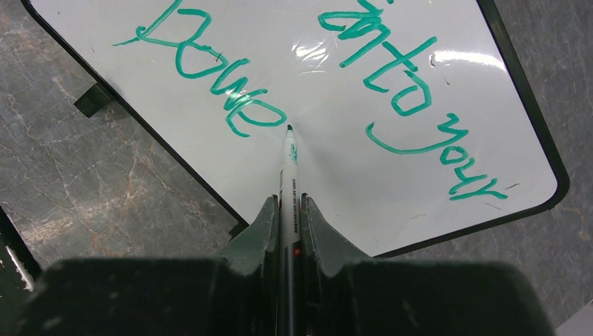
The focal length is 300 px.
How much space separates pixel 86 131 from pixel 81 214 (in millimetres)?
65

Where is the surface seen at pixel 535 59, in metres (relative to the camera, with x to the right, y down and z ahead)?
(0.303, -0.138, 0.378)

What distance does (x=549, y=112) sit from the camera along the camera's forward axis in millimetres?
404

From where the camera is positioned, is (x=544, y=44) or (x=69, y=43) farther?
(x=544, y=44)

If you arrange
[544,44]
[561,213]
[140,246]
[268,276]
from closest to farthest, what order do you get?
[268,276], [140,246], [544,44], [561,213]

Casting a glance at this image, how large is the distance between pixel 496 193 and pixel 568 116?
1.173 ft

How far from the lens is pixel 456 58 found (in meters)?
0.149

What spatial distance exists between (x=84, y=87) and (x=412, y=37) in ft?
0.742

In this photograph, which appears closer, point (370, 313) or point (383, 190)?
point (370, 313)

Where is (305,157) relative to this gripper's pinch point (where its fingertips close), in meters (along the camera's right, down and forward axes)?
(0.008, -0.025, 0.052)

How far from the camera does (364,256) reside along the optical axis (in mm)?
79

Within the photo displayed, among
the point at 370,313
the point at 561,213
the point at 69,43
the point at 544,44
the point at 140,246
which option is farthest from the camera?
the point at 561,213

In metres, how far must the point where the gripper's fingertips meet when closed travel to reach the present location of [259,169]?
0.073

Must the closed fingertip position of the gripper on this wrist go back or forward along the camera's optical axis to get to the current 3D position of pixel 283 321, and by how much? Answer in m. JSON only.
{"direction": "back", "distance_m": 0.060}

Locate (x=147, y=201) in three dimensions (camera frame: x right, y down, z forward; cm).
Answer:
(-12.2, 2.7, 24.9)

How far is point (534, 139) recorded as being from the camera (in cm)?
16.3

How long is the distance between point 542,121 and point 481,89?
0.038m

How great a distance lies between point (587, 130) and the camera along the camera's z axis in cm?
44.0

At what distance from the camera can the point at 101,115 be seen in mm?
228

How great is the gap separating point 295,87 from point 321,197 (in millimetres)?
82

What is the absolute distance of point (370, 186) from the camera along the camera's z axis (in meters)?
0.203

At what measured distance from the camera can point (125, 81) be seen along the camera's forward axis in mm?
200

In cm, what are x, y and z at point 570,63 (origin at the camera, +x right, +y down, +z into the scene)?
(36.8, -14.1, 40.2)

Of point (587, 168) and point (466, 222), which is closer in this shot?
point (466, 222)

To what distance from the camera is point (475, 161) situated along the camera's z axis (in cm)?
17.7

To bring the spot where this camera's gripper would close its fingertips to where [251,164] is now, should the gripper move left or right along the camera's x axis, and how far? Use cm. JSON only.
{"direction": "left", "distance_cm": 3.0}

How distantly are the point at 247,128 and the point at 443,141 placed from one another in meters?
0.120
